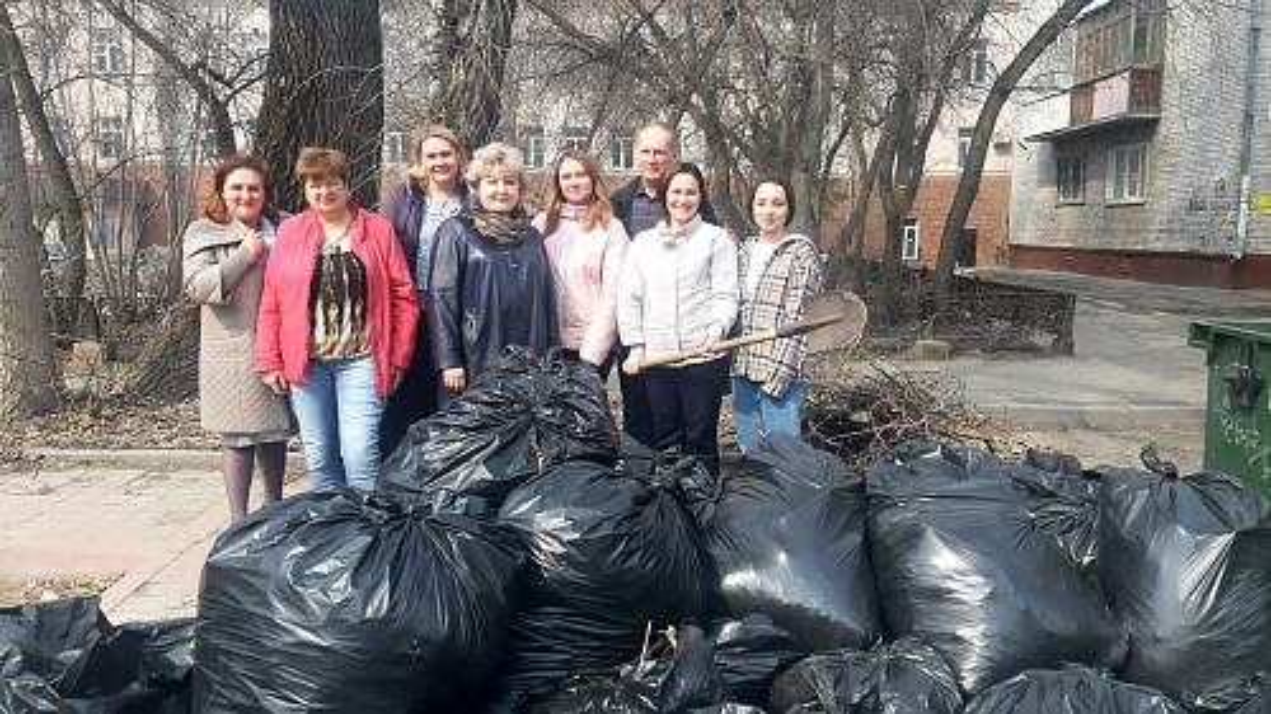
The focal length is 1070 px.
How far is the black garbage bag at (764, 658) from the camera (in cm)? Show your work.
Endpoints: (714, 653), (806, 653)
Real size ≈ 21.9 cm
Size in pixels = 806 − 714 = 92 px
Distance = focal length × real size ÷ size in pixels = 1070 × 21.9 ÷ 92 = 254.7 cm
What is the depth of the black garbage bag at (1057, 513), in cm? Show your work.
Endpoints: (1008, 464), (1096, 563)
Real size ≈ 36.6 cm
Size in pixels = √((1096 − 1008)² + (563 − 464)²) = 132 px
Distance = focal length × real size ÷ size in pixels = 1070 × 36.6 ÷ 132 = 296.7 cm
